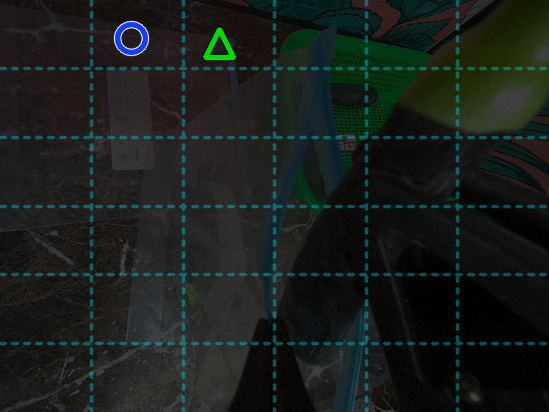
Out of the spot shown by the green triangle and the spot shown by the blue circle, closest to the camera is the spot shown by the blue circle.
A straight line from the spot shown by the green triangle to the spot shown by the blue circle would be 0.133 metres long.
